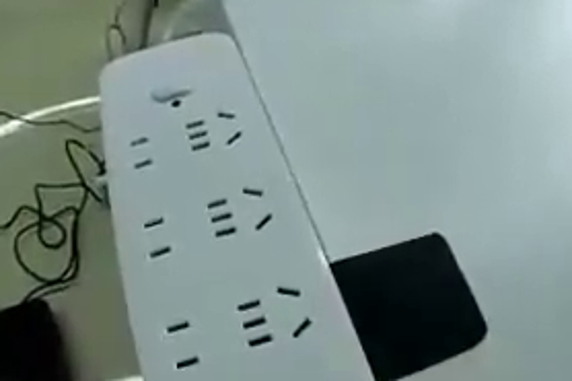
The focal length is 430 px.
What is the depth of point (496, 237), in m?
0.185
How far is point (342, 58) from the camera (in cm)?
23.3
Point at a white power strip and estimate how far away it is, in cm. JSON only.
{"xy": [247, 347], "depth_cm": 13.9}
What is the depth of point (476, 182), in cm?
19.9
